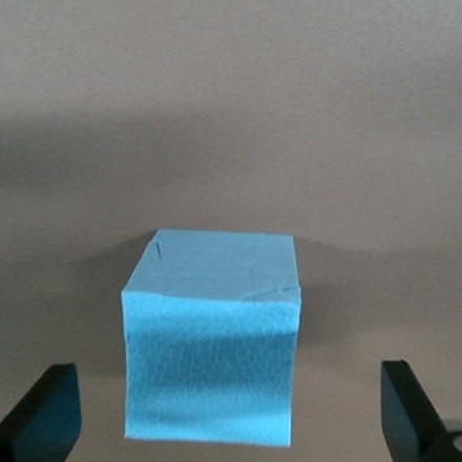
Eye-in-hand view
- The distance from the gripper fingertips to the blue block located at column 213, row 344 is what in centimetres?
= 1
